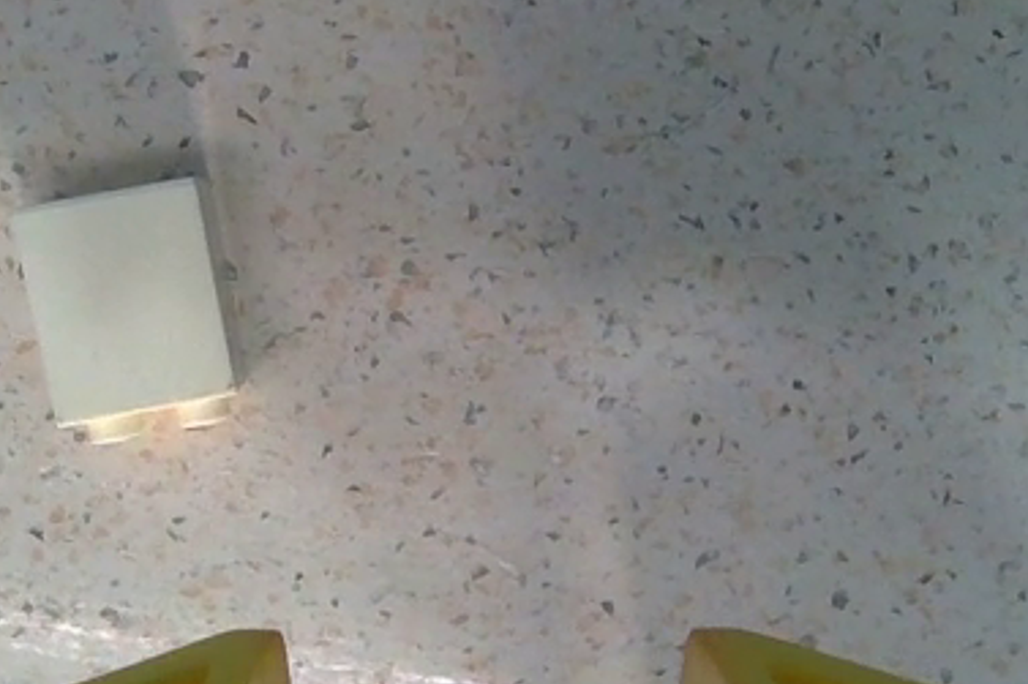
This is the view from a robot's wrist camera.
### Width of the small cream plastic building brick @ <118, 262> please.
1.2 inches

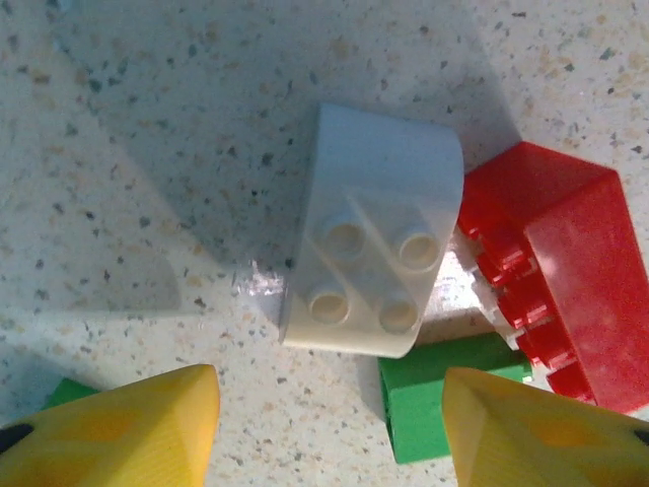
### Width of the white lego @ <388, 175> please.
1.2 inches

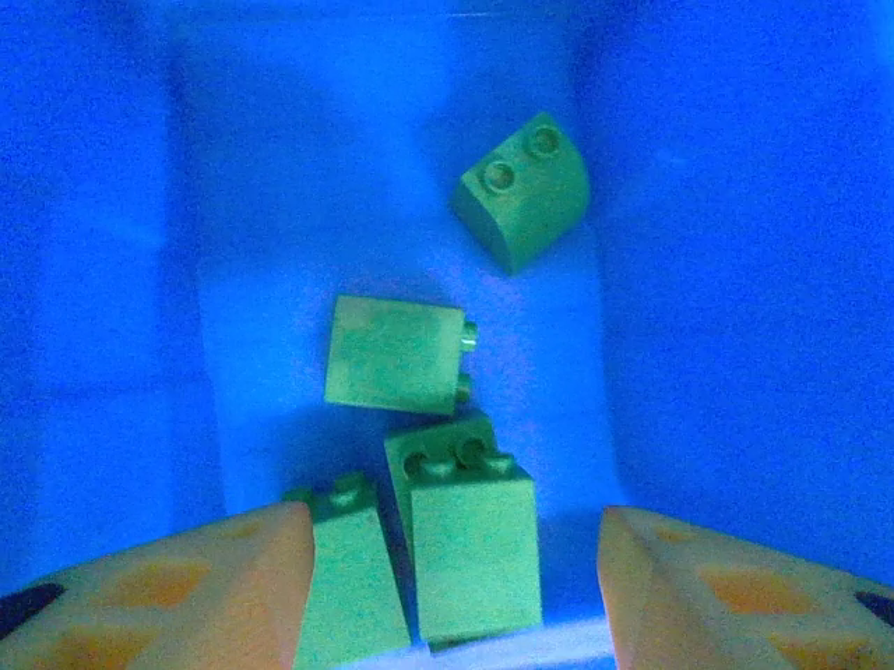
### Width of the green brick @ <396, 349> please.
1.5 inches

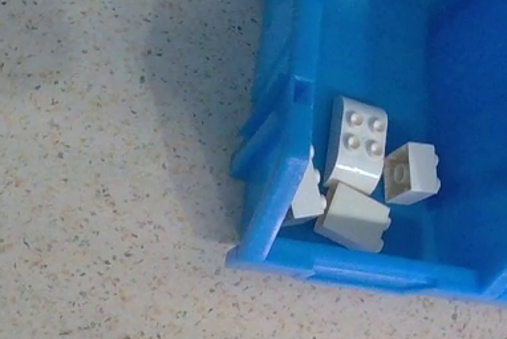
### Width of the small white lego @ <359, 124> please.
1.4 inches

